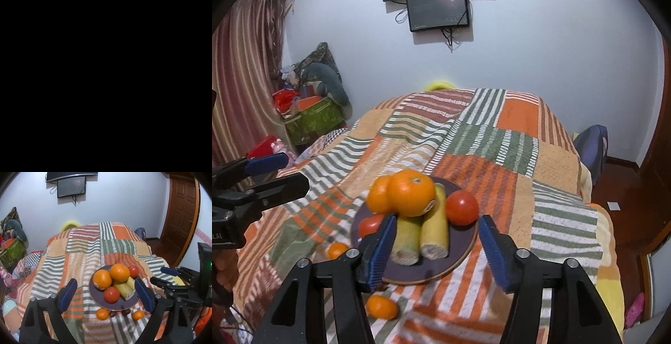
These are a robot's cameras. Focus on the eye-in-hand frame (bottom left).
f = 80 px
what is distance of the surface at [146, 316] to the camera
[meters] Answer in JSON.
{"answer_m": 0.176}

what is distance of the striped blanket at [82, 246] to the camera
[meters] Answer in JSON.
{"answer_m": 0.421}

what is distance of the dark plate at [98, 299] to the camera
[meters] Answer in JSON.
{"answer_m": 0.229}

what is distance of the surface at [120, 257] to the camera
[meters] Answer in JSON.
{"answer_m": 0.399}

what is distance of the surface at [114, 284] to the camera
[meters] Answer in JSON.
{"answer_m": 0.257}

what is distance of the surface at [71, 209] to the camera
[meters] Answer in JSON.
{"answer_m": 0.935}

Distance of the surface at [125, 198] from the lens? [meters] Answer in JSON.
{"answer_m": 1.049}

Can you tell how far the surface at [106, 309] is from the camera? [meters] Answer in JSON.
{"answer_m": 0.201}

